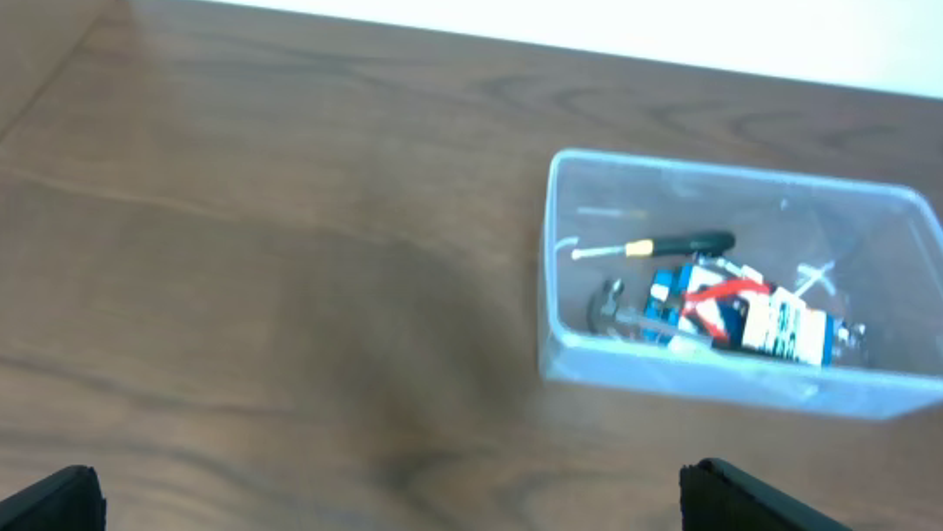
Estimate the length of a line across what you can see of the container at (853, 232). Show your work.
Physical size: about 19.8 cm
Opposite edges: (742, 402), (769, 170)
Apparent size = sqrt((769 - 742)^2 + (402 - 170)^2) = 234 px
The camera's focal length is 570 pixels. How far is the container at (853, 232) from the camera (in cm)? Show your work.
Depth = focal length * physical size / apparent size = 570 * 19.8 / 234 = 48.2 cm
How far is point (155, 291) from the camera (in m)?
0.522
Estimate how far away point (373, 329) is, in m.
0.505
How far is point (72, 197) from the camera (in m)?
0.580
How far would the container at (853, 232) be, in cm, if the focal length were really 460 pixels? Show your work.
Depth = focal length * physical size / apparent size = 460 * 19.8 / 234 = 38.9 cm
